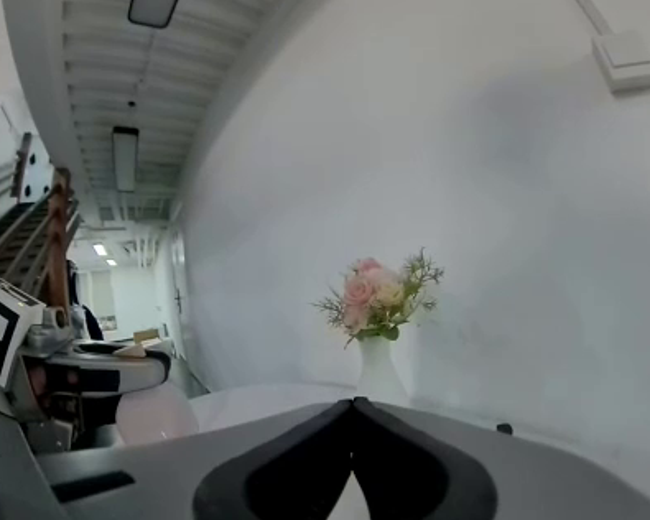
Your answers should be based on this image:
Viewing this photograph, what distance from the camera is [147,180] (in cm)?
257.7

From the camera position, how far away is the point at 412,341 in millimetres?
493

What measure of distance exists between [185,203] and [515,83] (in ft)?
8.952

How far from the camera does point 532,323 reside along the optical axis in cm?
31.1

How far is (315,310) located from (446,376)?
0.432 m

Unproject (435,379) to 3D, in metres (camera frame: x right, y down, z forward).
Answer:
(0.224, 0.248, 0.447)

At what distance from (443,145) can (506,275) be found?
0.891ft

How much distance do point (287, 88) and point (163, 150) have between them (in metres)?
2.133

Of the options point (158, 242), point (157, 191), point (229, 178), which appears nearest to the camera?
point (229, 178)

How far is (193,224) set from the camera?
2.042 metres

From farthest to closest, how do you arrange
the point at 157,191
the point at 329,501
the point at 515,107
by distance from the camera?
the point at 157,191 → the point at 515,107 → the point at 329,501

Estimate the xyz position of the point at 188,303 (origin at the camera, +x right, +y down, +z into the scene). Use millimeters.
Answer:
(-1446, 441, 2469)

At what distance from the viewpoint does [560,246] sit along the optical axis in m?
0.279

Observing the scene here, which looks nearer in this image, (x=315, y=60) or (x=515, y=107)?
(x=515, y=107)

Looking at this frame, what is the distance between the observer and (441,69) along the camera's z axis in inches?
16.18

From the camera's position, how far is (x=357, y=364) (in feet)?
2.031

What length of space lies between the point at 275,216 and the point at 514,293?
2.606ft

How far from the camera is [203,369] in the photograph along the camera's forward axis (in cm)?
225.8

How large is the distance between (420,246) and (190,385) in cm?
311.9

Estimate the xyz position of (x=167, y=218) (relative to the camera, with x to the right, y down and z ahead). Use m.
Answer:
(-2.462, -0.666, 3.596)

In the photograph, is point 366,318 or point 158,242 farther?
point 158,242

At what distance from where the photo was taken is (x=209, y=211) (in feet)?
5.313

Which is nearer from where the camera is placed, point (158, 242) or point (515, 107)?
point (515, 107)
